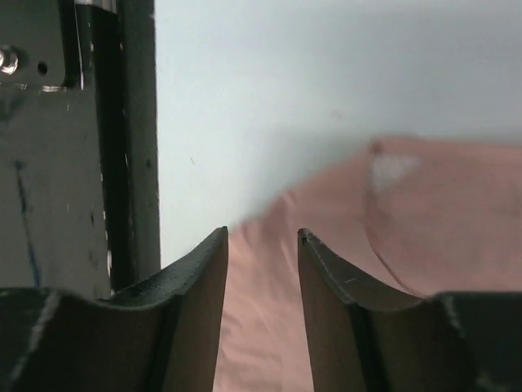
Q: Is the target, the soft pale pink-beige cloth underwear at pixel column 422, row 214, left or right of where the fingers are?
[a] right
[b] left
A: a
